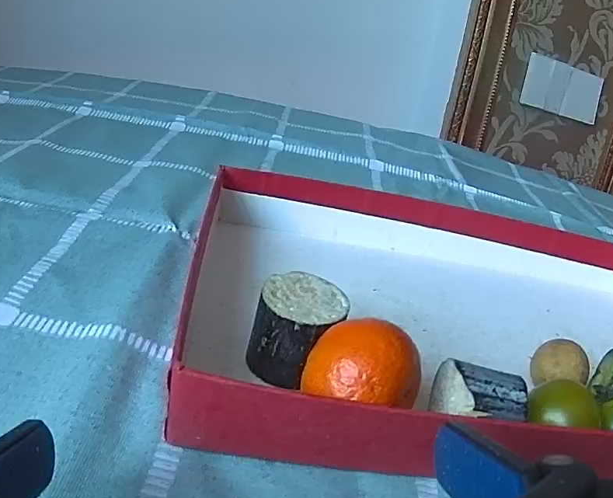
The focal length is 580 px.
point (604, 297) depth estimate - 0.357 m
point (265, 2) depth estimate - 0.783 m
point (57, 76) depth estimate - 0.613 m
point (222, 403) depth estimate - 0.167 m
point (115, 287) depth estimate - 0.249 m
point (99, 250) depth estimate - 0.276 m
